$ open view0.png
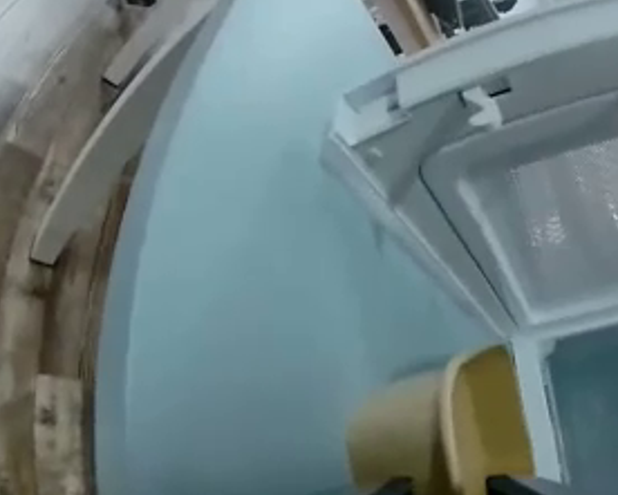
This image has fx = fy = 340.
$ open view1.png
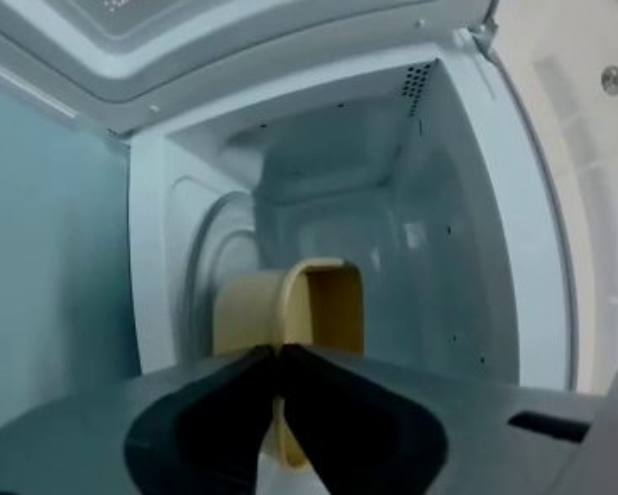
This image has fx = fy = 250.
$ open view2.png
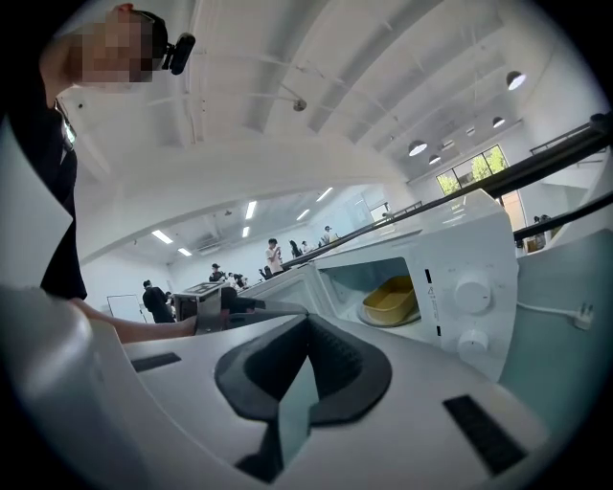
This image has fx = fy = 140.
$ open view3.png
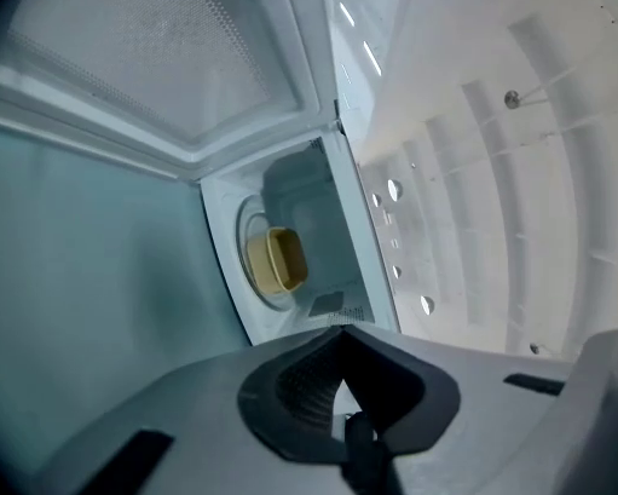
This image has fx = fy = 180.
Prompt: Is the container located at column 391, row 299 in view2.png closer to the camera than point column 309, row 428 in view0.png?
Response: nope

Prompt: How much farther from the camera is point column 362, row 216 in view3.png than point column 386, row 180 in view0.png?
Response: 2.2 inches

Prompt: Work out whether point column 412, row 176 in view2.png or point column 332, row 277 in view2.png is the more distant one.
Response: point column 412, row 176 in view2.png

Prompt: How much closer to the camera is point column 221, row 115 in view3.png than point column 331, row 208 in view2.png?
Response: 208.7 inches

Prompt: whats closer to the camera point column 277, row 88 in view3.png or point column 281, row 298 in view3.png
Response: point column 277, row 88 in view3.png

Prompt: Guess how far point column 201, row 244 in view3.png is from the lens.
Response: about 10.8 inches

